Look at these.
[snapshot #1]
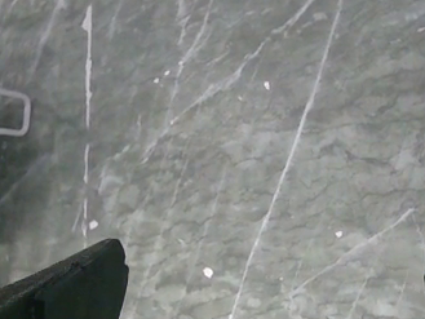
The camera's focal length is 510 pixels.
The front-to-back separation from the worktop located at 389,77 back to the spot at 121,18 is 12.6cm.
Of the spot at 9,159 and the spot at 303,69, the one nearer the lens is the spot at 303,69.
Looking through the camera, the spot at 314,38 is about 31.8cm away.
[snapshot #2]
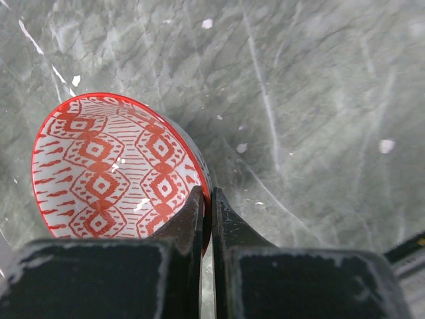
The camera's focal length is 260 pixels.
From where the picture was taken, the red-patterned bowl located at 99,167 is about 18.5cm away.
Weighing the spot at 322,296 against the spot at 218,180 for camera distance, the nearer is the spot at 322,296.
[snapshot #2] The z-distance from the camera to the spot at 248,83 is 19.3cm.
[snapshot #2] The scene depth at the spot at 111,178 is 18.9cm.
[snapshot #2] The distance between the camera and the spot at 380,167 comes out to 19.4cm.
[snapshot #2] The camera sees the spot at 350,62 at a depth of 18.4cm.
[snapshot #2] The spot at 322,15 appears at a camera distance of 18.1cm.
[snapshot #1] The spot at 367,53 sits 29.7cm from the camera.
